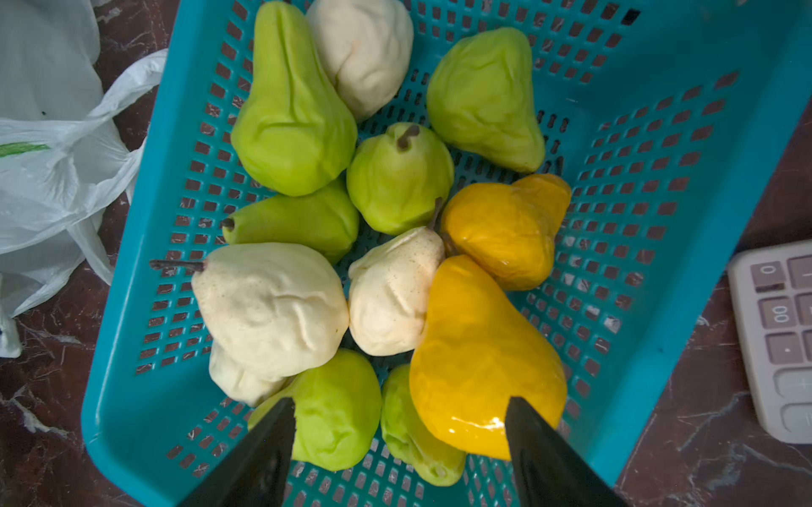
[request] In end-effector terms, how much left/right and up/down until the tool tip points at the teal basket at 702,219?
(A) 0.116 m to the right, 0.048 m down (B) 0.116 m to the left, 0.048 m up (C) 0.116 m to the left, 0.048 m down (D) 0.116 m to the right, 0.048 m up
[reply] (D) 0.116 m to the right, 0.048 m up
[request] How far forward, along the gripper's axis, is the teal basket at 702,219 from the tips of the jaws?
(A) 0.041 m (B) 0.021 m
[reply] (A) 0.041 m
